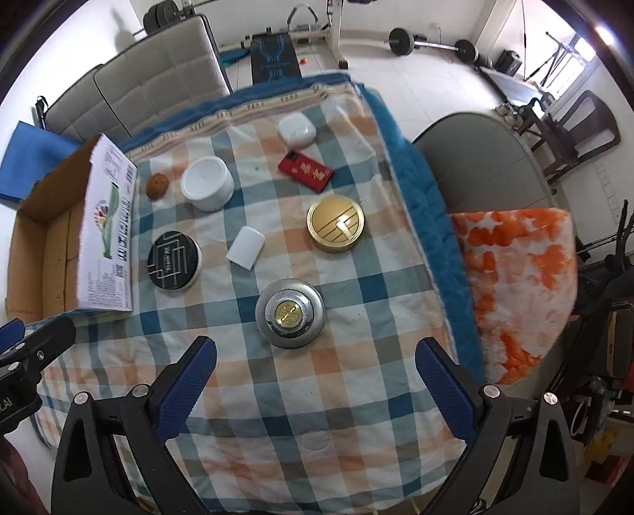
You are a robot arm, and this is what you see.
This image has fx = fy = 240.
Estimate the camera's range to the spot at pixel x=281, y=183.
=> 12.6in
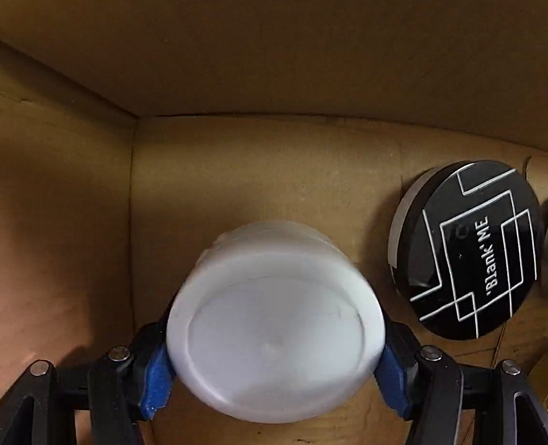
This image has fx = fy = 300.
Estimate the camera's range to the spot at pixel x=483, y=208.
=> 3.5in
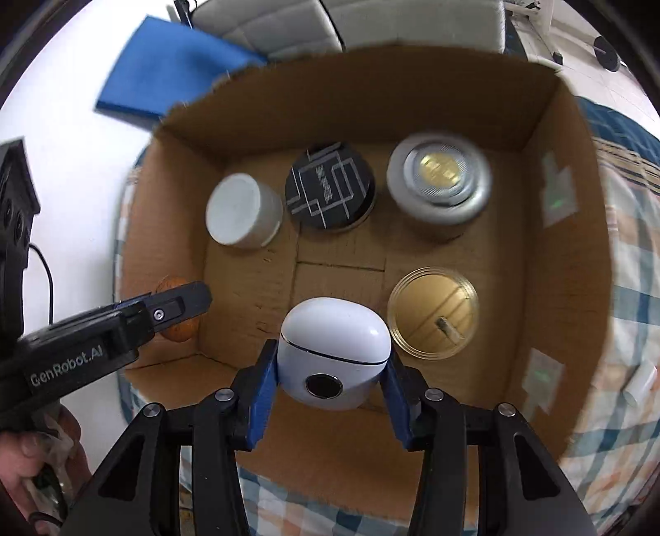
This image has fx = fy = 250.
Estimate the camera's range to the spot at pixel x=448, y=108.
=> 5.2in
